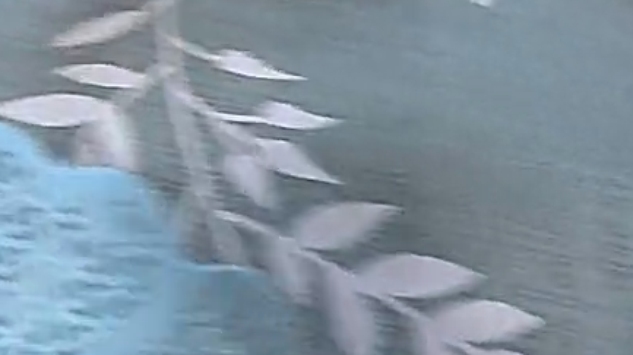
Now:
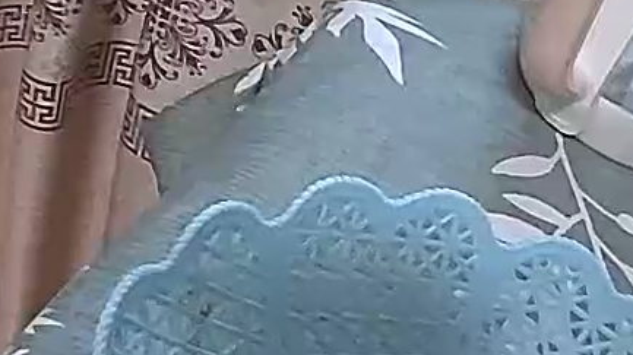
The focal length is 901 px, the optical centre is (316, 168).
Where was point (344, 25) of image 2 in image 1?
out of view
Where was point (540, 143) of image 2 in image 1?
out of view
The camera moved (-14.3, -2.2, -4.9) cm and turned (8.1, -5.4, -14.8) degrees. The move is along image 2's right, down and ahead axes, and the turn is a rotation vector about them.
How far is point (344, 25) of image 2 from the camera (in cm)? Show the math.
Match in image 1: out of view, so can't triangulate
Estimated depth ≈ 49.9 cm
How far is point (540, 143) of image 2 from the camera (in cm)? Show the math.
Match in image 1: out of view, so can't triangulate
Estimated depth ≈ 45.2 cm
